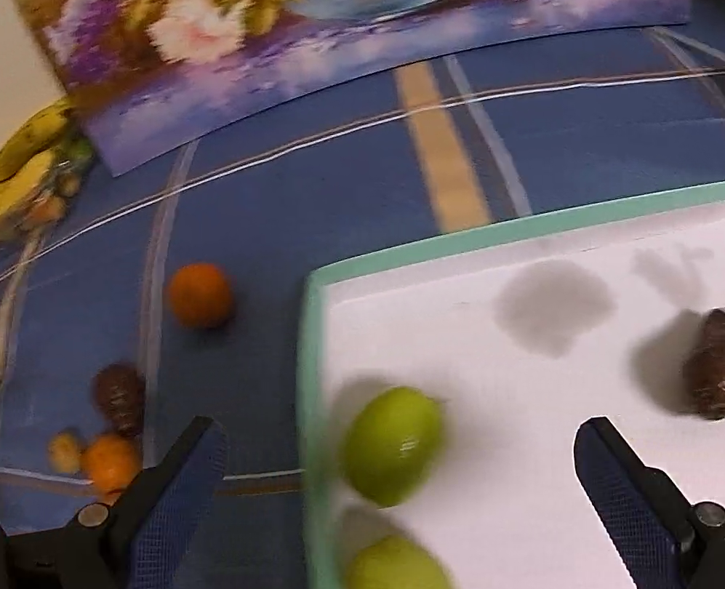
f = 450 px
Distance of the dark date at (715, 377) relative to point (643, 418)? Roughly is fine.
39 mm.
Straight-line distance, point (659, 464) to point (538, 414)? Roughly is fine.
60 mm.
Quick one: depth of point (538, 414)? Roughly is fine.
177 mm.
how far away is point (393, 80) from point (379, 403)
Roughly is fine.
265 mm.
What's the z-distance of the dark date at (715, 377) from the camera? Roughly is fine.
131 mm.
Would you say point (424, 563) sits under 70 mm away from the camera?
No.
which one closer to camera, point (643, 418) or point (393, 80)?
Point (643, 418).
